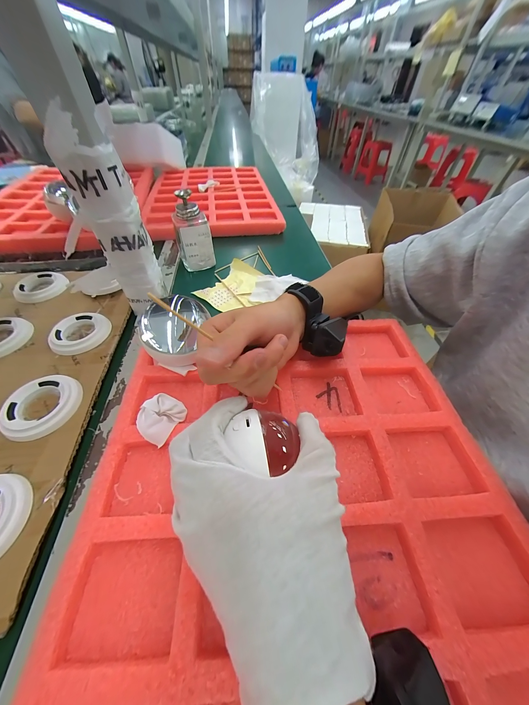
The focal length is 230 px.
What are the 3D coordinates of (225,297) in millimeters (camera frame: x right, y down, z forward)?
(-64, -91, 382)

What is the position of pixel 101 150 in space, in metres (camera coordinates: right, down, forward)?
(-0.150, -0.186, 0.212)

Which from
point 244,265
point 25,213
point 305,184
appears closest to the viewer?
point 244,265

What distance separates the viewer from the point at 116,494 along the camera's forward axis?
187 mm

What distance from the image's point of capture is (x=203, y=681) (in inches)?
4.87

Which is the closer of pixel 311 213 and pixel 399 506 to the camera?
pixel 399 506

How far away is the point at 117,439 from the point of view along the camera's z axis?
8.09 inches

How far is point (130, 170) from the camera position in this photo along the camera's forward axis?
2.280ft

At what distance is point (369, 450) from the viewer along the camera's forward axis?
216mm

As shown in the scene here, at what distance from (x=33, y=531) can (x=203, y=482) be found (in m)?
0.182

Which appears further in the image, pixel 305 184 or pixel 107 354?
pixel 305 184

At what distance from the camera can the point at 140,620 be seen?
14.6 cm

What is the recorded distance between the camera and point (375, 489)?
19.5cm

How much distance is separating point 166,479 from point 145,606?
0.074 meters

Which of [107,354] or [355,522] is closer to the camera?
[355,522]

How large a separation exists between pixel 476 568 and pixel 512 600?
0.073 ft

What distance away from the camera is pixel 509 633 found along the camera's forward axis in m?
0.138

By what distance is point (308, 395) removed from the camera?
0.832 ft

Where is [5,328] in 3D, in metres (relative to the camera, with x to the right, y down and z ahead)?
(-0.351, -0.032, 0.313)

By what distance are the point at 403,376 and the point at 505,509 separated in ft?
0.434

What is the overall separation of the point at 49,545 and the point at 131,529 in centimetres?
7.9

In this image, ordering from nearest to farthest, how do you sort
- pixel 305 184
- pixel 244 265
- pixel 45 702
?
pixel 45 702, pixel 244 265, pixel 305 184

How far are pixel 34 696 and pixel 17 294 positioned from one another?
437 millimetres
